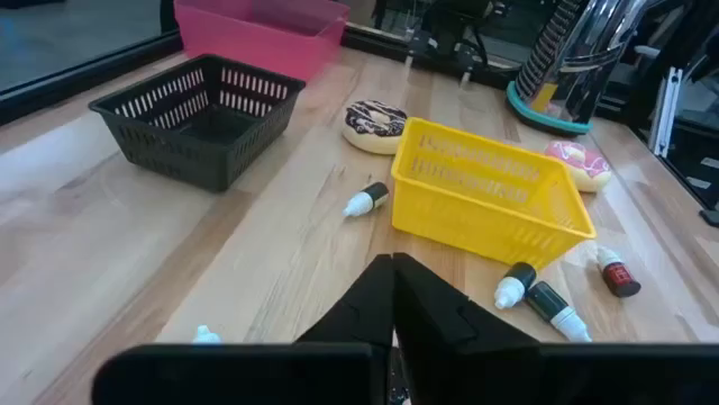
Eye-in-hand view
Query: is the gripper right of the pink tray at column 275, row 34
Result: yep
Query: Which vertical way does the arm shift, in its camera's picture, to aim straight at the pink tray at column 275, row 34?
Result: up
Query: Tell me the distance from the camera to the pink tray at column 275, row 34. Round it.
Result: 45 cm
